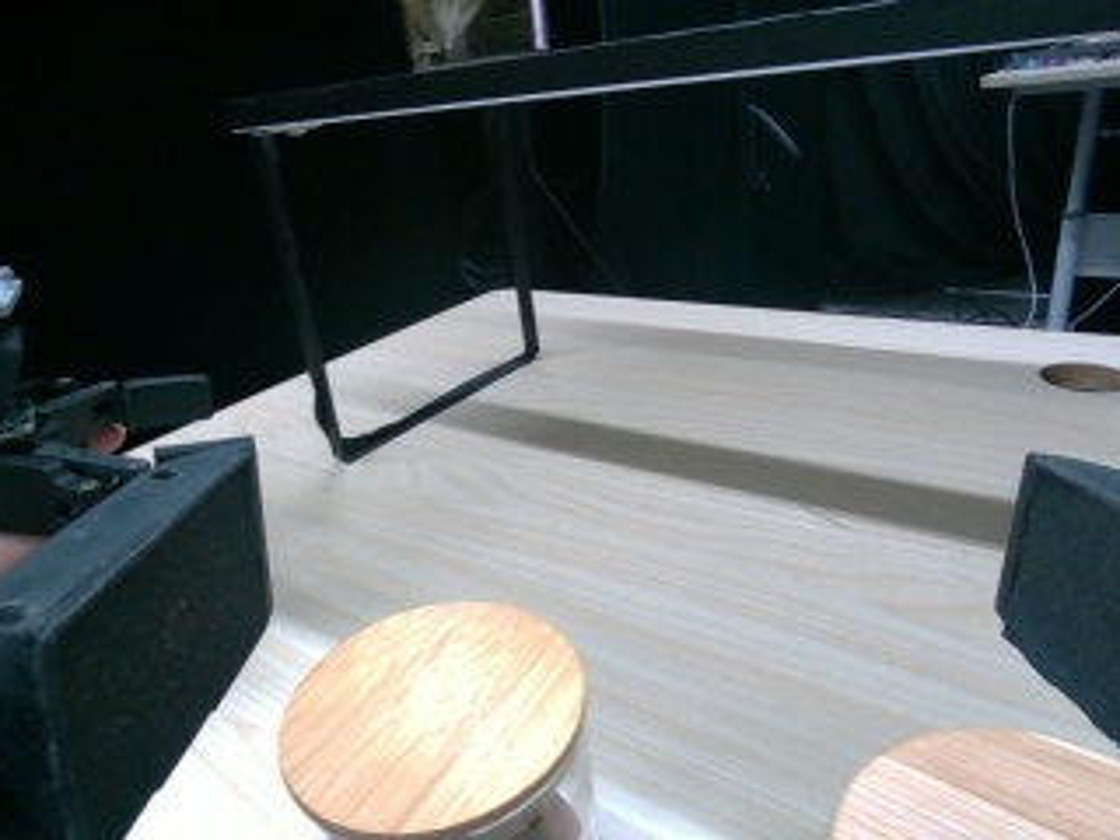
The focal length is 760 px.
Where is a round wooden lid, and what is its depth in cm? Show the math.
Pixel: (432, 719)
Edges: (285, 719), (582, 719)
Size in the image = 582 − 285 = 297 px
Real size ≈ 6.6 cm
Depth = focal length × real size ÷ size in the image = 760 × 6.6 ÷ 297 = 16.9 cm
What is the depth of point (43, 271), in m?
1.023
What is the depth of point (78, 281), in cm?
106.5
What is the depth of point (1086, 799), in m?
0.130
